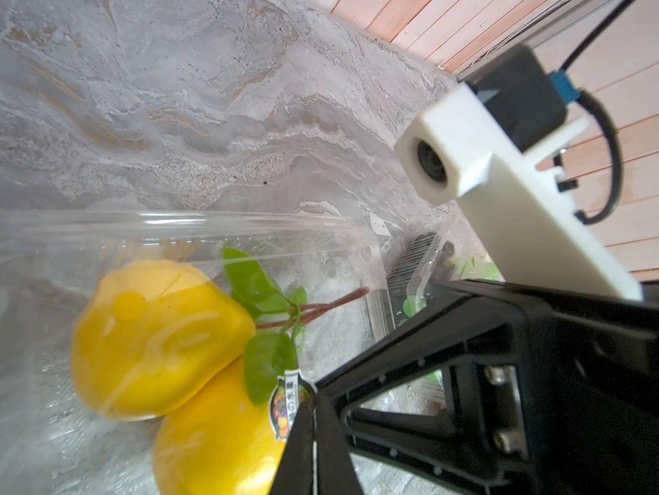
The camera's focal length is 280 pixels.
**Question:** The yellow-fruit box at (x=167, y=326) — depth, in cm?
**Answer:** about 9.6 cm

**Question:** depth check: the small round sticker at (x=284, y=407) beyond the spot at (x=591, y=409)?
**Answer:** yes

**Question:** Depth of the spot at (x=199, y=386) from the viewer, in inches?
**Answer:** about 4.2 in

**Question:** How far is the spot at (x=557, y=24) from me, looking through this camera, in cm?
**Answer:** about 50.7 cm

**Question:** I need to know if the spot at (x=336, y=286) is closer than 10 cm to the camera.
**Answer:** no

